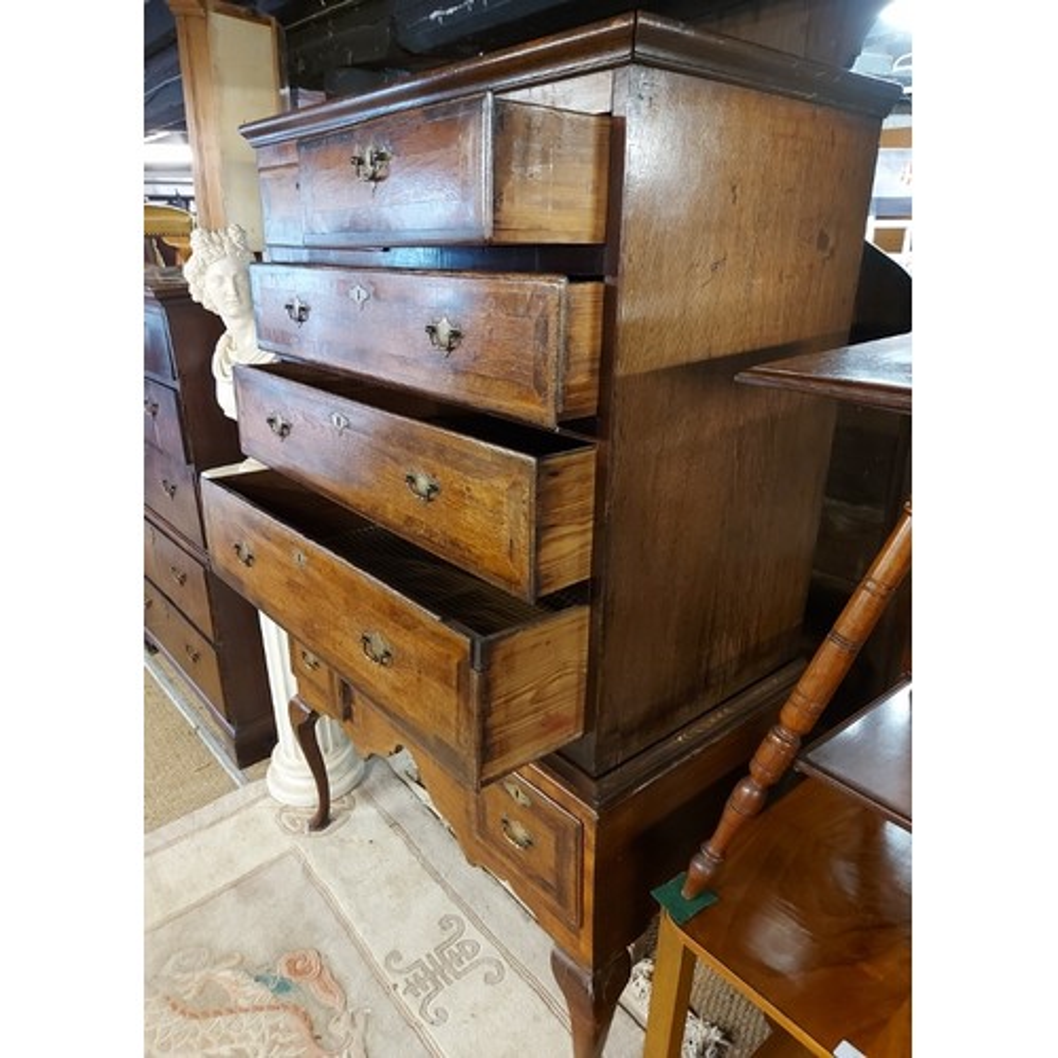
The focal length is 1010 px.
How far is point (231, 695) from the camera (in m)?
2.27
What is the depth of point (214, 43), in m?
2.08
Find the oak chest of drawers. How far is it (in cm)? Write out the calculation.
Location: (178, 525)
Edges: (161, 280), (242, 767)
Apparent span = √((242 − 161)² + (767 − 280)²) = 494 px
Physical span ≈ 108.0 cm
Distance from the camera = focal length × physical span ÷ apparent span = 1010 × 108.0 ÷ 494 = 220.8 cm
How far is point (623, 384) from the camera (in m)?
1.19
